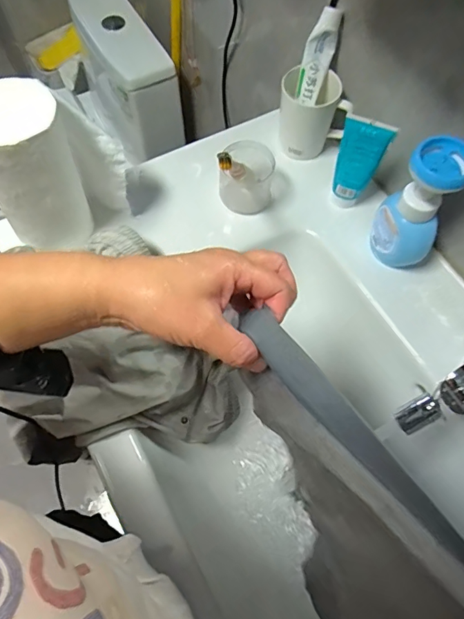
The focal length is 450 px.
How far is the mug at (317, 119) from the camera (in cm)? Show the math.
Opposite edges: (298, 65), (298, 160)
Physical size ~ 13.9 cm
Apparent size = 160 - 65 = 95 px
Distance from the camera = focal length * physical size / apparent size = 450 * 13.9 / 95 = 65.8 cm
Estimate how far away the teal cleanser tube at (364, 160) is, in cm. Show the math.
Opposite edges: (372, 120), (347, 207)
Physical size ~ 12.1 cm
Apparent size = sqrt((372 - 347)**2 + (207 - 120)**2) = 91 px
Distance from the camera = focal length * physical size / apparent size = 450 * 12.1 / 91 = 59.8 cm
